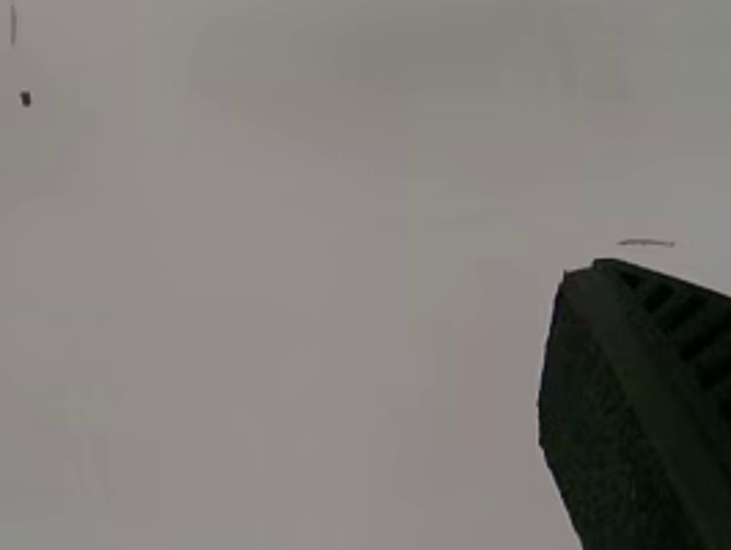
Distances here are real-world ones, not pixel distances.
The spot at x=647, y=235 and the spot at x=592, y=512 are 35.9cm apart.
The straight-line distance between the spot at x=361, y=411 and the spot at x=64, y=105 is 16.9cm.
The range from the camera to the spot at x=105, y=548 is 37.7cm.
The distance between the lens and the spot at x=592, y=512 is 10.7cm.
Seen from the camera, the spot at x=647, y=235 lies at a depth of 45.2cm.
